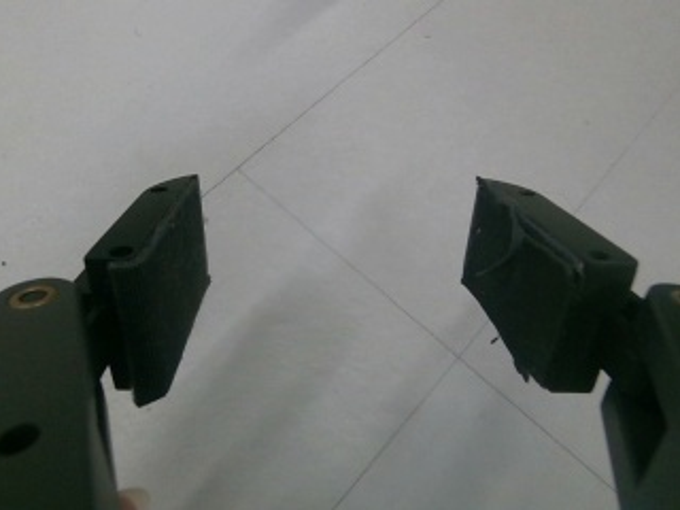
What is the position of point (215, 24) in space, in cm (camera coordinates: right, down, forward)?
(-5.0, -9.2, 18.1)

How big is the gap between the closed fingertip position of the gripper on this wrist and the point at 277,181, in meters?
0.052

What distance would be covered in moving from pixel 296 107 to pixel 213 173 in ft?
0.130

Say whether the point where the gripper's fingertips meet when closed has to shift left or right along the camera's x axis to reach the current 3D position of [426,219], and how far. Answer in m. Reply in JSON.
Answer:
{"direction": "right", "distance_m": 0.030}

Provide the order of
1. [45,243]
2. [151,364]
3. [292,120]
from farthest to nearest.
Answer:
[292,120], [45,243], [151,364]

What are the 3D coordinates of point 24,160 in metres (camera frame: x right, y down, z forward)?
(-0.109, -0.033, 0.151)

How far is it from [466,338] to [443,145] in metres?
0.068

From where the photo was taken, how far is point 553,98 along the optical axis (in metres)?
0.172

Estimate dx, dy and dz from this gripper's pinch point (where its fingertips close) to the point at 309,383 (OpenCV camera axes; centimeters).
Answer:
(-0.5, 4.0, 1.9)

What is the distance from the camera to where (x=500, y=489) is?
0.391 feet

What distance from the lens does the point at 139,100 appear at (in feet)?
0.536

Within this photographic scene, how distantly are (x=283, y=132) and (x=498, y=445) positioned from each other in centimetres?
11.7

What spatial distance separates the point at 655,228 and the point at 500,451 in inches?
3.49

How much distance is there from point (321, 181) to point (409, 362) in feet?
0.211

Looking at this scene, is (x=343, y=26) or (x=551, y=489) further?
(x=343, y=26)

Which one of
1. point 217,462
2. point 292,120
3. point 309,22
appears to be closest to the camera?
point 217,462

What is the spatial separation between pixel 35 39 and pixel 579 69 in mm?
211

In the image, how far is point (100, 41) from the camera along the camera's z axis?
0.174 metres

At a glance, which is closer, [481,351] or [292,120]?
[481,351]

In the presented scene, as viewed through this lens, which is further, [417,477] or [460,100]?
[460,100]

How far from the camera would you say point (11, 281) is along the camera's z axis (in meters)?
0.133

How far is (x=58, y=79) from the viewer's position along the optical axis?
0.544 ft

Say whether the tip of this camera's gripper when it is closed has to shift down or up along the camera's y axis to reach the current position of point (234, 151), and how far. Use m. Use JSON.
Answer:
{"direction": "up", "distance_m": 0.031}

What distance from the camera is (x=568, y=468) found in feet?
0.402

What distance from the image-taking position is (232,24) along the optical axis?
0.181 meters

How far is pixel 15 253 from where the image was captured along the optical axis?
13.6cm

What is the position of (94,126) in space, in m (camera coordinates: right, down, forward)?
(-0.088, -0.046, 0.158)
